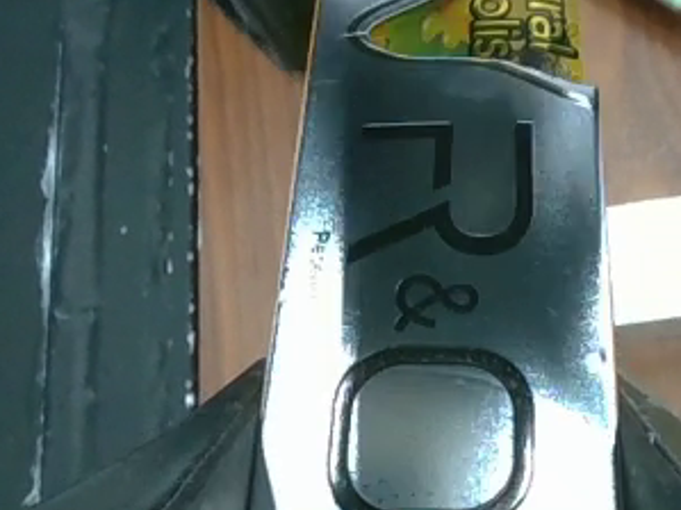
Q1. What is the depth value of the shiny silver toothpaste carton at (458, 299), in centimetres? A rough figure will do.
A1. 12

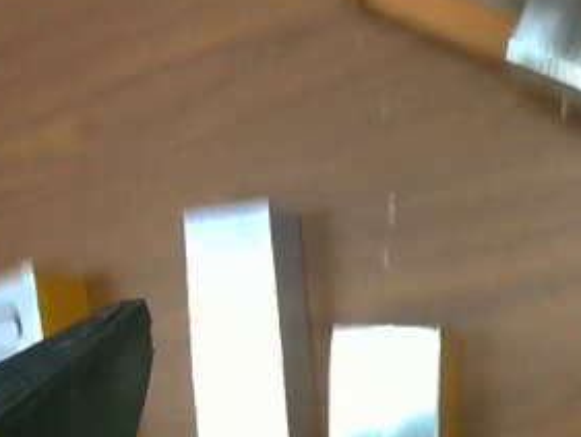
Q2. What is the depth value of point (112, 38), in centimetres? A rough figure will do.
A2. 46

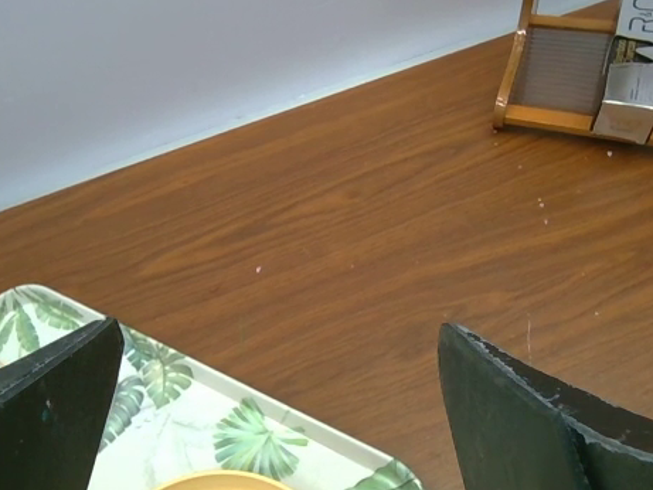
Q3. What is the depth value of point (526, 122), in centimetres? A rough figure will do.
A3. 55

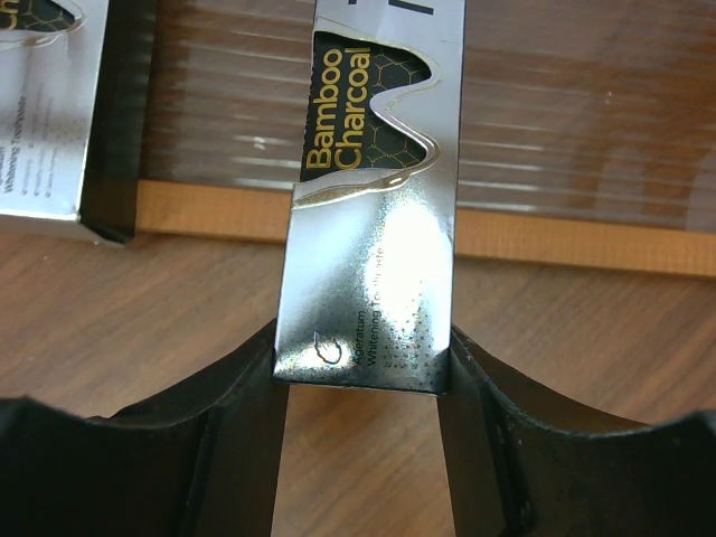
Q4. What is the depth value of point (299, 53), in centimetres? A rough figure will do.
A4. 21

